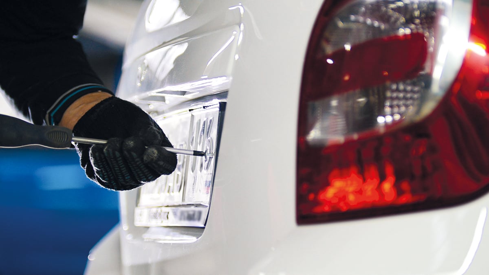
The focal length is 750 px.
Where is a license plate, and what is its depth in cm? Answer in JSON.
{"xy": [188, 173], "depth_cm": 81.1}
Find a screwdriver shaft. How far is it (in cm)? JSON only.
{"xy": [168, 149], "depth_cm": 77.8}
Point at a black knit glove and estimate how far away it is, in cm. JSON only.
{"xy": [122, 146], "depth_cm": 78.4}
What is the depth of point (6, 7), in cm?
99.9
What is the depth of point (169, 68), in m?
0.78
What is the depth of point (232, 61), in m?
0.68
